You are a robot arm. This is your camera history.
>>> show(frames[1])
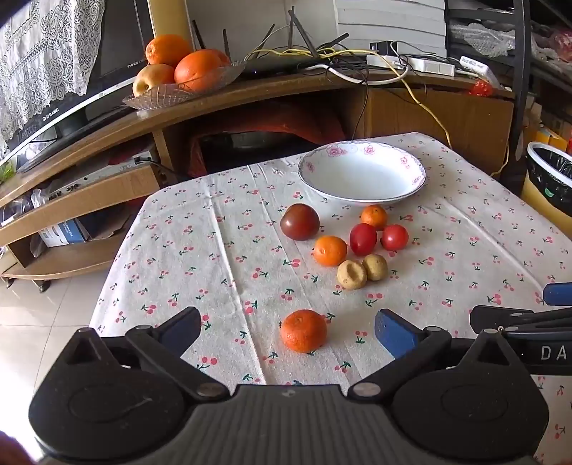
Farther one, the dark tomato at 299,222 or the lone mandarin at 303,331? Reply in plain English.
Of the dark tomato at 299,222 and the lone mandarin at 303,331, the more remote from the camera is the dark tomato.

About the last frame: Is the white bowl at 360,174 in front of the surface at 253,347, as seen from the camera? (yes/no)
No.

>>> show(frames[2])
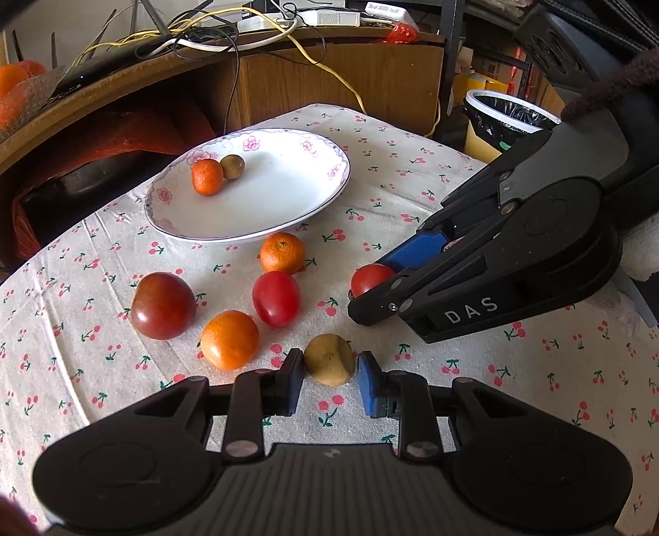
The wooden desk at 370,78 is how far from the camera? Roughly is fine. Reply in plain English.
In camera coordinates, the wooden desk at 370,78 has a depth of 43 centimetres.

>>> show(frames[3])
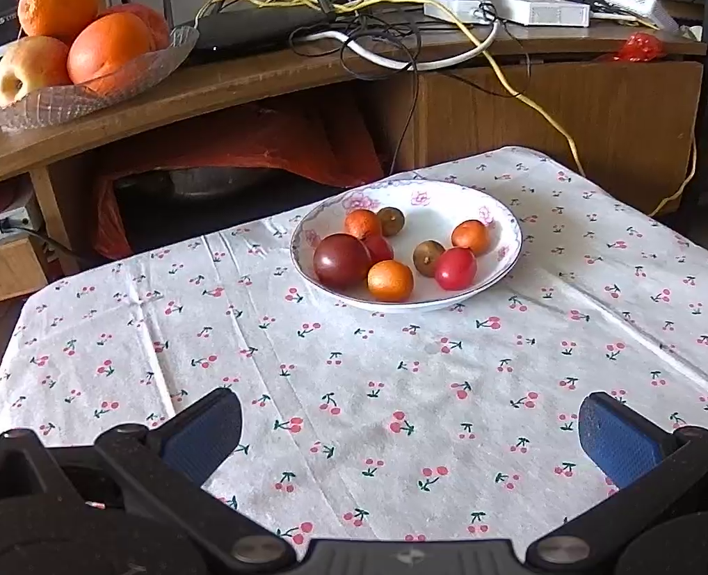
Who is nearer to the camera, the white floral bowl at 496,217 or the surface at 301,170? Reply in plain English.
From the camera's viewpoint, the closer of the white floral bowl at 496,217 and the surface at 301,170 is the white floral bowl at 496,217.

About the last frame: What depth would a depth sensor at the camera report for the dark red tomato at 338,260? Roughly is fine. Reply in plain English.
The dark red tomato at 338,260 appears at a camera distance of 37 centimetres.

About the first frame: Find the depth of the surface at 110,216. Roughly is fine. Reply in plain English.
The z-distance from the camera to the surface at 110,216 is 65 centimetres.

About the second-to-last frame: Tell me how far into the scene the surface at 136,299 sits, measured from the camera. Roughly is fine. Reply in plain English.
From the look of it, the surface at 136,299 is 15 centimetres from the camera.

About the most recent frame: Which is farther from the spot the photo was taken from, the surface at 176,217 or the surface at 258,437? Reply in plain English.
Comparing the surface at 258,437 and the surface at 176,217, the more distant object is the surface at 176,217.

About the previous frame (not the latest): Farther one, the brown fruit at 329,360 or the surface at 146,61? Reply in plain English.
Out of the brown fruit at 329,360 and the surface at 146,61, the one further from the camera is the surface at 146,61.

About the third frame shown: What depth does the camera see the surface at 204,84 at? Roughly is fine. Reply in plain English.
The scene depth at the surface at 204,84 is 44 centimetres.

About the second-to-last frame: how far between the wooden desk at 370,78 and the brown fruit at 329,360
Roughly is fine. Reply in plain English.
The actual distance between the wooden desk at 370,78 and the brown fruit at 329,360 is close to 49 centimetres.

